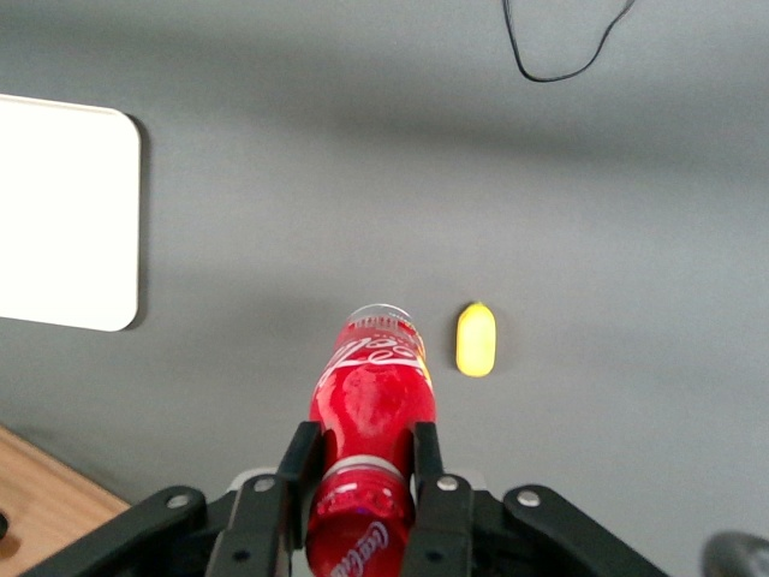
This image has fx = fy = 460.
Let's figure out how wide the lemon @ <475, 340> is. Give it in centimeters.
4.6 centimeters, roughly.
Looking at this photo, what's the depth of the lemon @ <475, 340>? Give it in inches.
20.7 inches from the camera.
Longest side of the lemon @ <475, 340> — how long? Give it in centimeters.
I'd put the lemon @ <475, 340> at 8.7 centimeters.
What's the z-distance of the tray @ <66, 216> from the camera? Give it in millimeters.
Close to 561 millimeters.
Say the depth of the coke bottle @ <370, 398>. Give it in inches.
About 6.0 inches.
